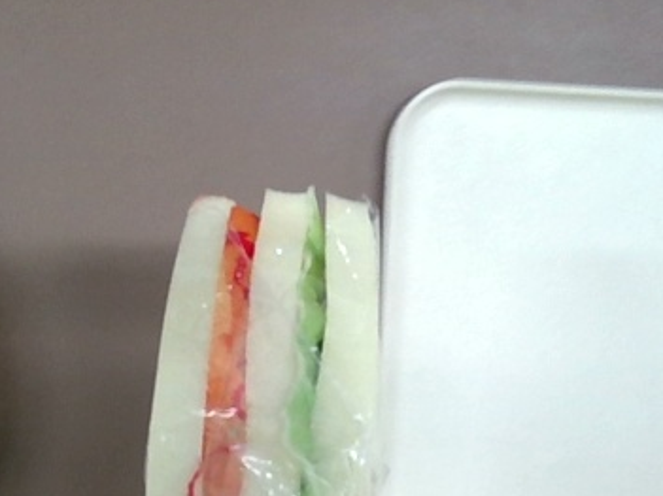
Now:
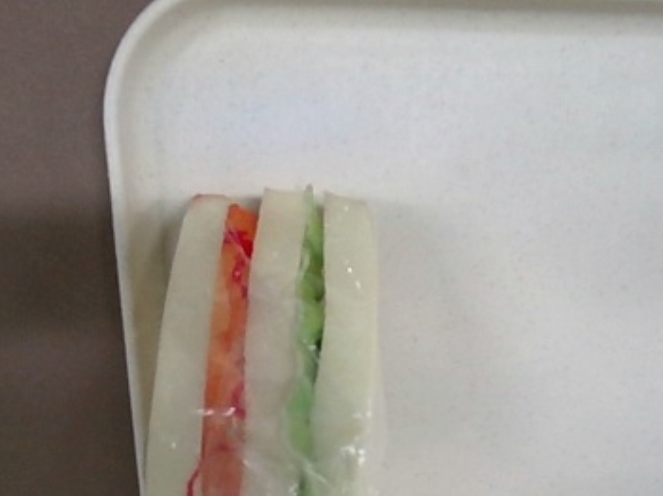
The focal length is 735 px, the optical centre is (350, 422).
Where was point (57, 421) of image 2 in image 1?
hidden
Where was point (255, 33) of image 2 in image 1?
[466, 107]
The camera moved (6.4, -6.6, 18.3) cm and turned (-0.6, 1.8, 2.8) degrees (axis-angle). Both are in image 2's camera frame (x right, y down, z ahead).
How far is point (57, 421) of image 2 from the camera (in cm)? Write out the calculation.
In image 1: hidden, so can't triangulate
Depth by eye ≈ 21.9 cm
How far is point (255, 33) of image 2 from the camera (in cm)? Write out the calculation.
In image 1: (466, 107)
Lens distortion: small
Without the rotation = (466, 107) rotated by (0.6, -1.8, -2.8) degrees = (427, 94)
Shift in x = 427 - 255 = 172 px
Pixels from centre = 427 - 350 = 77 px
Depth = (focal length × move right - pixels from centre × move ahead) / shift = (735 × 6.4 - 77 × 18.3) / 172 = (4704 - 1409.1) / 172 = 3294.9 / 172 = 19.2 cm
